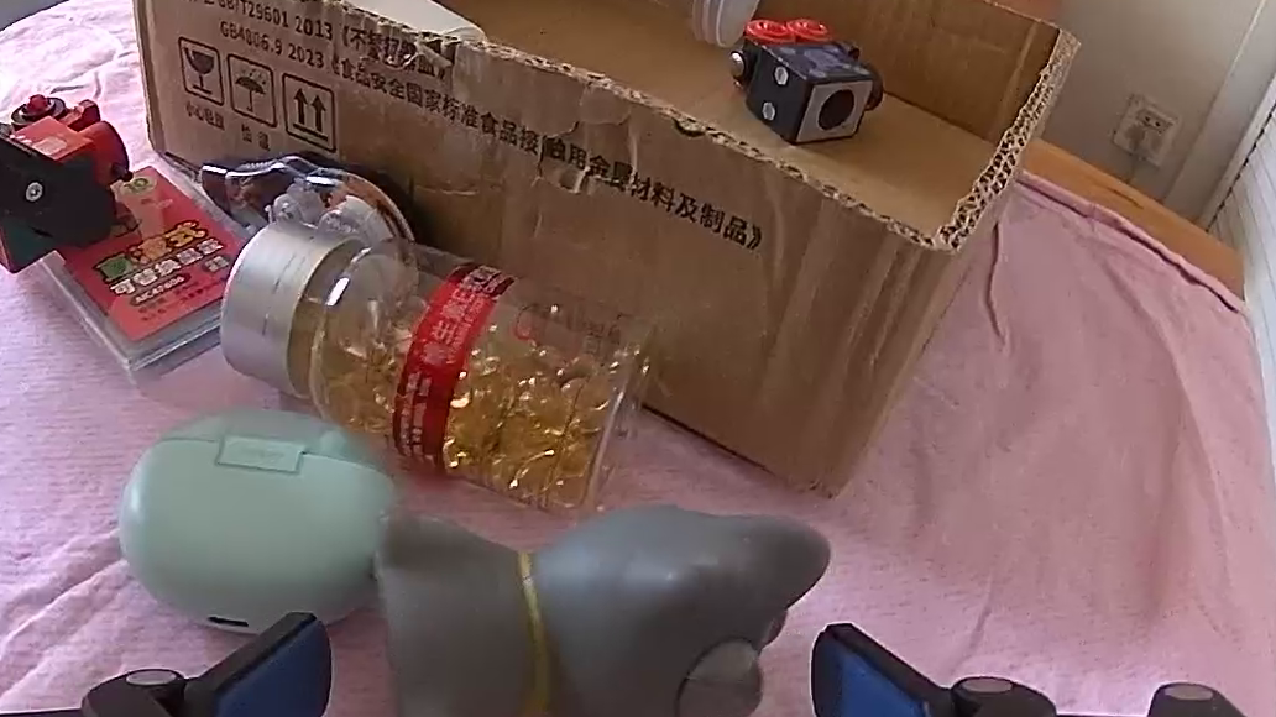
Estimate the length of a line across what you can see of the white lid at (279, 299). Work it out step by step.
Real size ≈ 3.6 cm
Endpoints: (256, 377), (302, 225)
Size in the image = √((302 − 256)² + (377 − 225)²) = 159 px
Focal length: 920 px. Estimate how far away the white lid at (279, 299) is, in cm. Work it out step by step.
Depth = focal length × real size / size in the image = 920 × 3.6 / 159 = 20.8 cm
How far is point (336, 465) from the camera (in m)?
0.180
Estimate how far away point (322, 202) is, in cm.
23.8
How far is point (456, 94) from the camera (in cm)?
19.9
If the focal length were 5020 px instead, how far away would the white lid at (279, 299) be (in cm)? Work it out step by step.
Depth = focal length × real size / size in the image = 5020 × 3.6 / 159 = 113.7 cm
